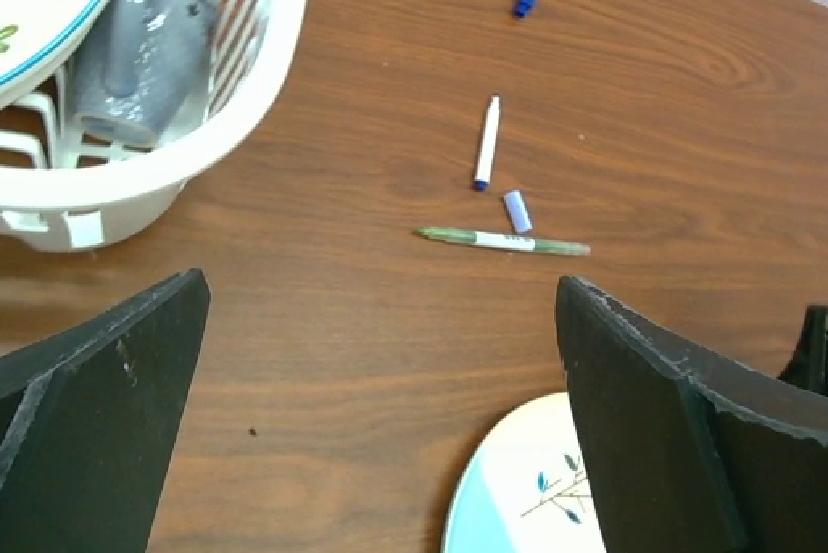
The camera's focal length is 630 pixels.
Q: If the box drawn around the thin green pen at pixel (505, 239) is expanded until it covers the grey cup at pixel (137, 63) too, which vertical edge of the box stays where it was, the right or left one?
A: Right
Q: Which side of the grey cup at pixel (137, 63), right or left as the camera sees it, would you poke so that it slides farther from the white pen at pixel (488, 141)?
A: Right
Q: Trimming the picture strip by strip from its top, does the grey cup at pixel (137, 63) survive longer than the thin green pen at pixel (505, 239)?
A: No
